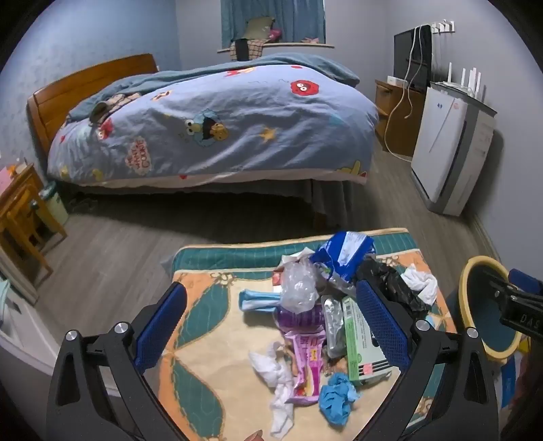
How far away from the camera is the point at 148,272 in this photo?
64.0cm

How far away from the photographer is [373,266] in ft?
0.95

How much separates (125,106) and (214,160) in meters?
0.67

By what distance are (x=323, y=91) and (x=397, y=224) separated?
1.990ft

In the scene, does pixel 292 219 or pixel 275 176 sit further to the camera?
pixel 292 219

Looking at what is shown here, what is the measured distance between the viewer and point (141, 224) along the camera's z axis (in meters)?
0.82

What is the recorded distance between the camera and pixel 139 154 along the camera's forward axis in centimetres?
64.7

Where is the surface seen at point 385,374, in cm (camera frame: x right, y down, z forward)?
(15.7, 20.9, 20.2)

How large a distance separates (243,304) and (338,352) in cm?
15.8

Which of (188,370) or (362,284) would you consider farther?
(188,370)

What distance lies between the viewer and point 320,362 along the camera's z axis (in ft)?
0.81

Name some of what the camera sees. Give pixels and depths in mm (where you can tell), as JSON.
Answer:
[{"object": "bed", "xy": [210, 129], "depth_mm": 555}, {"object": "wooden nightstand", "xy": [20, 210]}, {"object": "white air purifier", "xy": [448, 149]}, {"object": "green box", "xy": [360, 336], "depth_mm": 241}, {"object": "pink wrapper", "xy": [307, 366], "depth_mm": 241}, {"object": "patterned floor cushion", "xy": [204, 366], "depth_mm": 246}]

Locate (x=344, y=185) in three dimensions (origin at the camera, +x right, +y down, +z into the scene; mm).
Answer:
(228, -121, 622)

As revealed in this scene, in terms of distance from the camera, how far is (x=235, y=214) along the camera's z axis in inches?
33.06

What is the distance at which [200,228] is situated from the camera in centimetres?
78.8

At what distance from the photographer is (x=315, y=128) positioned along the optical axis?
0.46 m

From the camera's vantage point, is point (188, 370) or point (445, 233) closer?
point (188, 370)

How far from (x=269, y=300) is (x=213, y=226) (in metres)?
0.56
